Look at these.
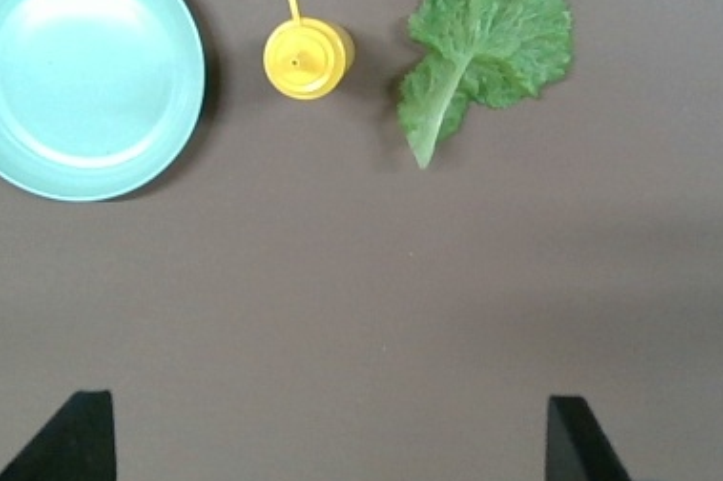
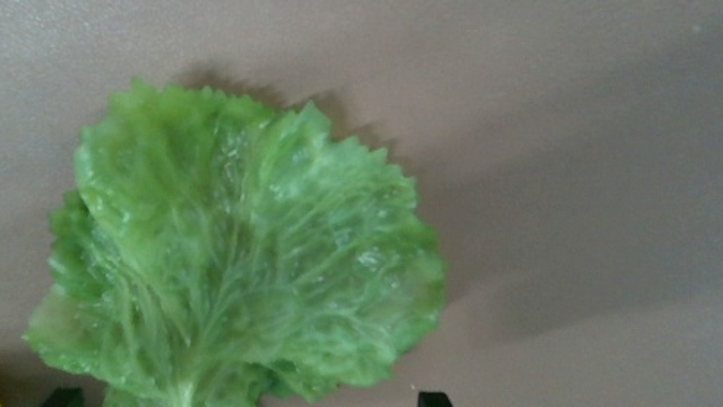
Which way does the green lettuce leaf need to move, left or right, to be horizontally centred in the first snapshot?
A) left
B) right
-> A) left
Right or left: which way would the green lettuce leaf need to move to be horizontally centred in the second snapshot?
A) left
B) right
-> B) right
